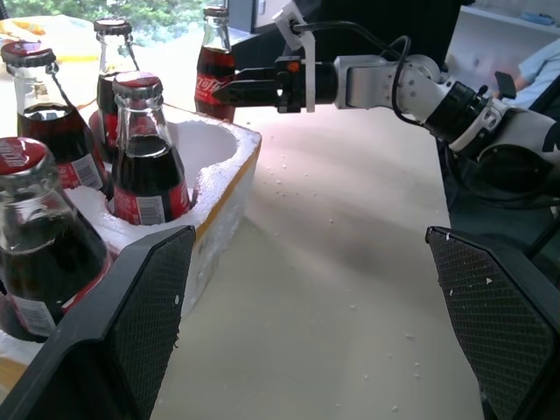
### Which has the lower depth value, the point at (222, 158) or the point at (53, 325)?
The point at (53, 325).

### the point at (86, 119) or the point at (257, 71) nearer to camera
The point at (86, 119).

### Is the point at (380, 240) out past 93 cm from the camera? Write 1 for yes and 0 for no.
0

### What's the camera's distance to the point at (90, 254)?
16.8 cm.

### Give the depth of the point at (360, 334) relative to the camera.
29.3 cm.

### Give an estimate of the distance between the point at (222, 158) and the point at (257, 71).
14.6 cm.

